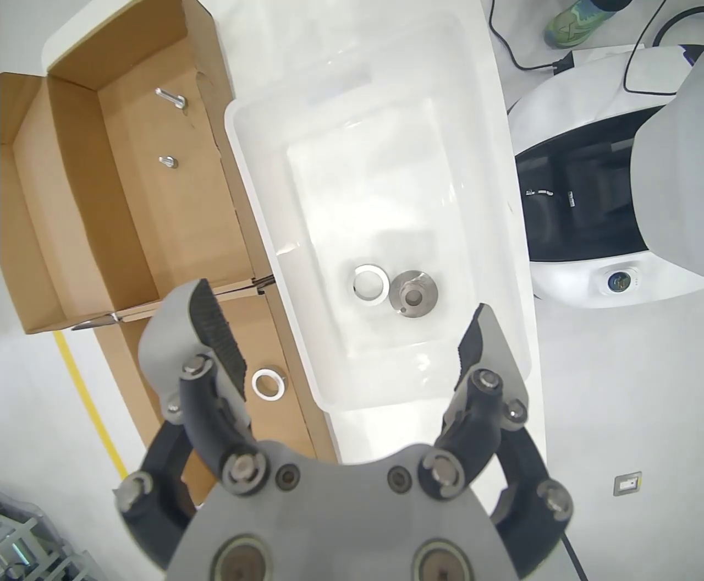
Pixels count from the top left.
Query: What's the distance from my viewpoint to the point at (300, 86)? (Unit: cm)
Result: Its depth is about 21.4cm.
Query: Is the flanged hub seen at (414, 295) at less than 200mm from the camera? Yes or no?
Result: no
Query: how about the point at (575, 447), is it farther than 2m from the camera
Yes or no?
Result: no
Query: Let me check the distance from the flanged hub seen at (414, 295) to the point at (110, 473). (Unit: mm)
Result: My estimate is 2492mm.
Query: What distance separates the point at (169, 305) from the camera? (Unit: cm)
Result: The depth is 9.2cm.
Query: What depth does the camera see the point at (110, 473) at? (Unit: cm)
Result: 166.4cm or so.
